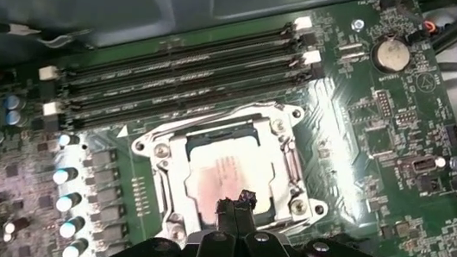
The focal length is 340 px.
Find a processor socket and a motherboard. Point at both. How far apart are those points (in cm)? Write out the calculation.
Processor socket: pixel (208, 157), depth ≈ 19.4 cm
Motherboard: pixel (78, 157), depth ≈ 20.0 cm
Gap in the image plane ≈ 7.7 cm
Depth gap = 20.0 - 19.4 = 0.6 cm
Total distance = √(gap in the image plane² + depth gap²) = √(7.7² + 0.6²) = 7.7 cm
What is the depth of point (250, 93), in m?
0.207
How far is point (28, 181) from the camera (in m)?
0.197
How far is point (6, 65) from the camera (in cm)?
20.7
